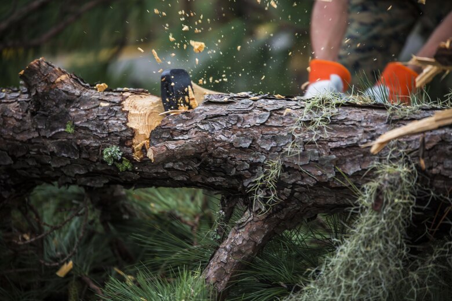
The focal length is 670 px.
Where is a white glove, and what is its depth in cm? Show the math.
Pixel: (325, 87)
Edges: (304, 93), (342, 81)
Span in pixels = sqrt((342 - 304)^2 + (93 - 81)^2) = 40 px
Real span ≈ 10.8 cm
Distance from the camera = focal length * real span / span in pixels = 670 * 10.8 / 40 = 180.9 cm
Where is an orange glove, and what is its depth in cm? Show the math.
Pixel: (394, 84)
Edges: (371, 96), (415, 72)
Span in pixels = sqrt((415 - 371)^2 + (96 - 72)^2) = 50 px
Real span ≈ 13.7 cm
Distance from the camera = focal length * real span / span in pixels = 670 * 13.7 / 50 = 183.6 cm
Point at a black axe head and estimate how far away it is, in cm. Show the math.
Pixel: (175, 89)
Edges: (175, 69), (176, 109)
Span in pixels = sqrt((176 - 175)^2 + (109 - 69)^2) = 40 px
Real span ≈ 9.3 cm
Distance from the camera = focal length * real span / span in pixels = 670 * 9.3 / 40 = 155.8 cm
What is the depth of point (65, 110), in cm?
153.5
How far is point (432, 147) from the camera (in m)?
1.283
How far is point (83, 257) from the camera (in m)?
1.900
